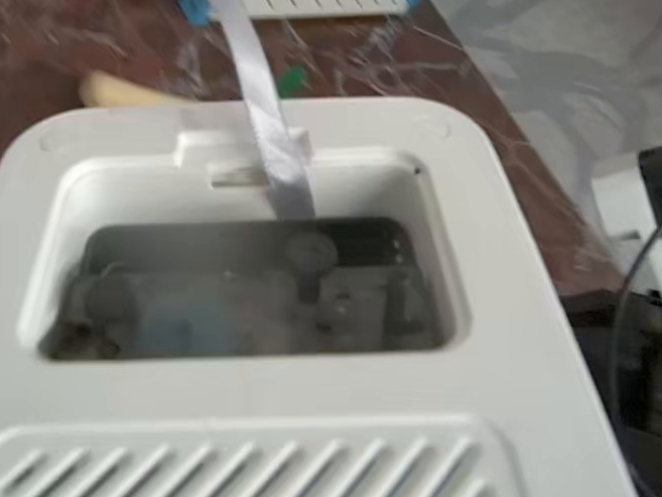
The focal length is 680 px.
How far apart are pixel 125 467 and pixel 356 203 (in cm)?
5.3

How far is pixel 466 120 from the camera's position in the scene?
4.46 inches

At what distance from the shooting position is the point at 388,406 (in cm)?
8.3

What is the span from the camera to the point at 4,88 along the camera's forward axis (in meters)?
0.343

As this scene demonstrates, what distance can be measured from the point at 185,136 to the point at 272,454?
52 millimetres

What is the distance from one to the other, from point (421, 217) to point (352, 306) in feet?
0.054

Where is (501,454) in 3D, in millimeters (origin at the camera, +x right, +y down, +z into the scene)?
(18, 20, 81)

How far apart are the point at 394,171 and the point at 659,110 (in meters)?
0.711

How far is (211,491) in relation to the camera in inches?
2.97

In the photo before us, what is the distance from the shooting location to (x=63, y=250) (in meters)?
0.099

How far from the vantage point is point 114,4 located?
42.7cm

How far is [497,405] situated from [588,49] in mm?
752

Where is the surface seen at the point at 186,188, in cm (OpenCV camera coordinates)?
(-2.4, -0.9, 10.9)

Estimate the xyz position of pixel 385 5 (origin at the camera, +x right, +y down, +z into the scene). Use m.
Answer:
(0.051, -0.223, 0.647)

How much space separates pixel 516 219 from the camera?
10.2 centimetres

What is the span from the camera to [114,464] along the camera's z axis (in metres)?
0.076

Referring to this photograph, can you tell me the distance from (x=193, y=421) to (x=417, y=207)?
4.6cm

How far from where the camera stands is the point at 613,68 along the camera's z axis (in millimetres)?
746
